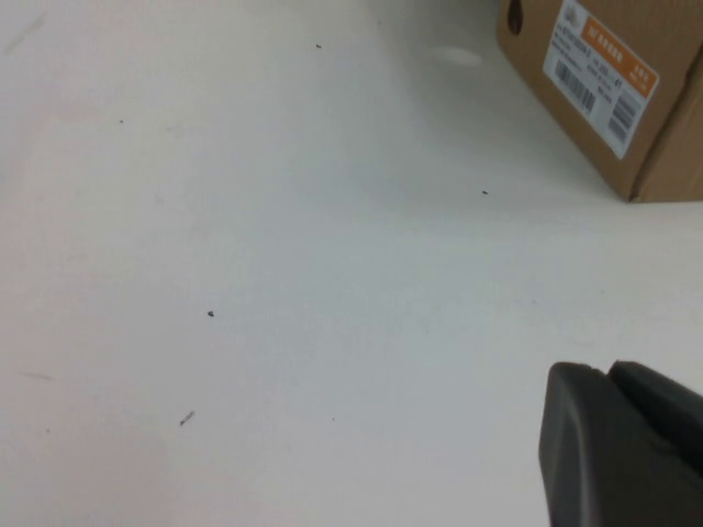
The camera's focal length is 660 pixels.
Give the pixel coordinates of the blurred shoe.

no blurred shoe in this image

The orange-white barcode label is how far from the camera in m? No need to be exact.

approx. 0.37 m

